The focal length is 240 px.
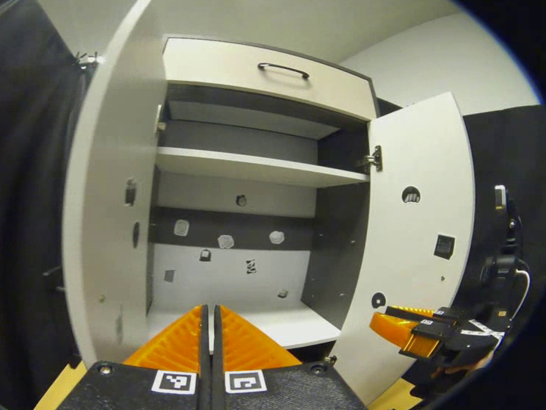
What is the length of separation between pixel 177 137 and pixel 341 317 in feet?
2.164

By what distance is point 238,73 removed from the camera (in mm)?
372

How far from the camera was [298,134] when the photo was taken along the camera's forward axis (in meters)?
0.649

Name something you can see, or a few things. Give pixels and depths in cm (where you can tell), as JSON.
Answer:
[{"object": "top drawer", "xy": [267, 76], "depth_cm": 39.0}, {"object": "shoe cabinet", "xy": [256, 178]}]

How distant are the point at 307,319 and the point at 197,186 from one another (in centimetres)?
48.6

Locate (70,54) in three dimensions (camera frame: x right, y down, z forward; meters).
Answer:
(-0.789, -0.763, 0.510)

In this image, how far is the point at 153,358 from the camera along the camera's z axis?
0.196 ft

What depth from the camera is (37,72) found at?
374mm

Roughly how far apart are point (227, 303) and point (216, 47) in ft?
2.323

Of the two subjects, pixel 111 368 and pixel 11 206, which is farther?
pixel 11 206

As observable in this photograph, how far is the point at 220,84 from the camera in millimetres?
364

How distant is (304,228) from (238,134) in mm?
351

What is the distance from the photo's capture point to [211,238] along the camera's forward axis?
584 mm

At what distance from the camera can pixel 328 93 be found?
0.429 meters

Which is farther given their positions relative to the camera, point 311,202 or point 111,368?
point 311,202

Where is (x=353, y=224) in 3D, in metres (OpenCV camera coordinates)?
(0.185, 0.048, 0.511)

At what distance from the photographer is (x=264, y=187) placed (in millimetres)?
627
